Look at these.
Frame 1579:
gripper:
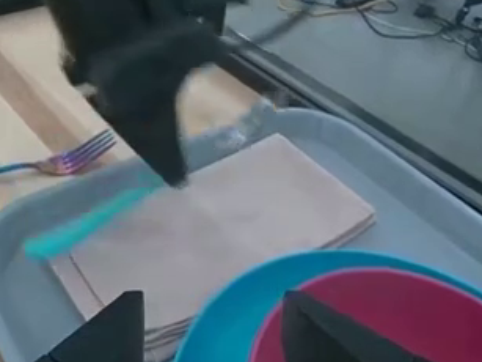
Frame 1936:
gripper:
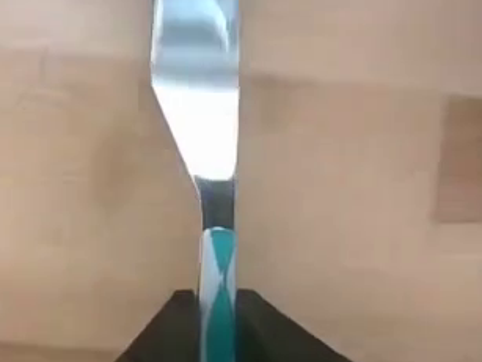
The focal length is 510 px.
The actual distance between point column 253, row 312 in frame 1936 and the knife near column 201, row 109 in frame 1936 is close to 49 millimetres.
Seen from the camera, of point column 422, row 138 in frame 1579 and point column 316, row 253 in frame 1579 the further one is point column 422, row 138 in frame 1579.
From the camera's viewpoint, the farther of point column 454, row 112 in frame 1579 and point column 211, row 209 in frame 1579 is point column 454, row 112 in frame 1579.
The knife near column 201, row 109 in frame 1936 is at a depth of 118 millimetres.
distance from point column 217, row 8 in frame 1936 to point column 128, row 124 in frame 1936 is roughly 33 millimetres
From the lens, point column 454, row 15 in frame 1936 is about 128 millimetres away.
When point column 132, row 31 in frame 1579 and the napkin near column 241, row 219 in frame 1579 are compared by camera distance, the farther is the napkin near column 241, row 219 in frame 1579.
